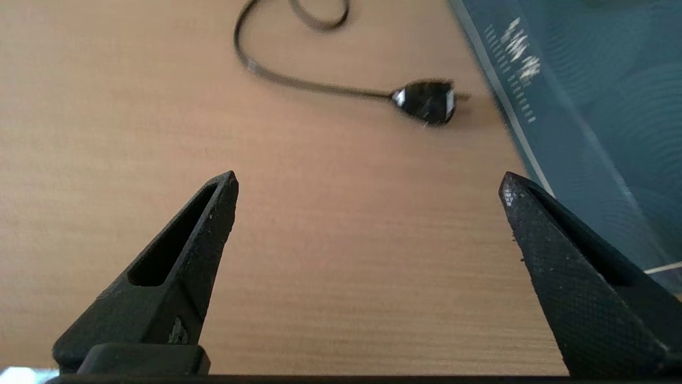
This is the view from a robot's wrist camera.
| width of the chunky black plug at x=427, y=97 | 40 mm. |
